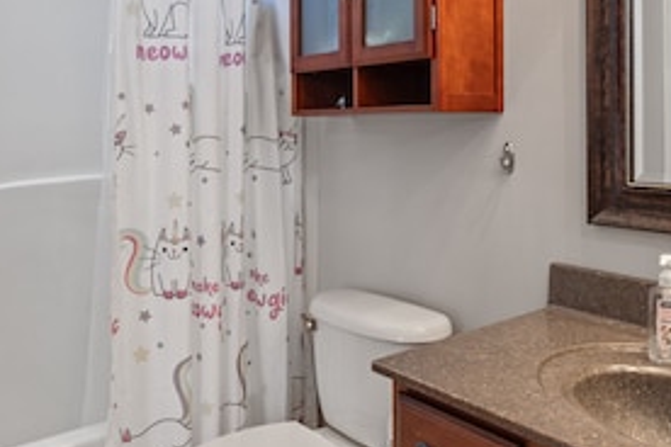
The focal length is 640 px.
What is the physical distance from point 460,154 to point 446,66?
31 centimetres

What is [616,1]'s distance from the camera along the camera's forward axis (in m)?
1.25

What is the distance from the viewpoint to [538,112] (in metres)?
1.45

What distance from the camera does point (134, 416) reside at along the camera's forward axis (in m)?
1.86

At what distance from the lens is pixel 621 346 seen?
47.8 inches

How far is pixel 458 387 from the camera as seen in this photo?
1048 mm

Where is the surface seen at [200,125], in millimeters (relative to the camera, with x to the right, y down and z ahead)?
(-392, -300, 1870)

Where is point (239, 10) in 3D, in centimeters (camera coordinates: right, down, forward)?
(-29, -65, 188)

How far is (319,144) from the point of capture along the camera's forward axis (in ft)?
7.05

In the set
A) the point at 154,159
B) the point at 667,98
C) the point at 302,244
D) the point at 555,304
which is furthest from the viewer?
the point at 302,244

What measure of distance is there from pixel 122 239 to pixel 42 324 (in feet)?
2.52

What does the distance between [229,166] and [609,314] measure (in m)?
1.13

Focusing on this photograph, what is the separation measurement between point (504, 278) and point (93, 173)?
5.12 feet

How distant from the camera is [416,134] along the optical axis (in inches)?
69.6

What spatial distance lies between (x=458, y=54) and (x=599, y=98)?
1.07 feet

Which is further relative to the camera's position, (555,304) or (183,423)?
(183,423)

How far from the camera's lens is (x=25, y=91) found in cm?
224

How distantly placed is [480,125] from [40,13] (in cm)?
161

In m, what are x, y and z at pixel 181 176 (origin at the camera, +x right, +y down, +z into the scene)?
(-0.43, -0.15, 1.83)

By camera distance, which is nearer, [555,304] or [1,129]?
[555,304]

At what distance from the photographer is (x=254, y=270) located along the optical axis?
2084 mm

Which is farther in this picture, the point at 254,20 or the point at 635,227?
the point at 254,20

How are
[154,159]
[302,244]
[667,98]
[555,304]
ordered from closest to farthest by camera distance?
[667,98] → [555,304] → [154,159] → [302,244]
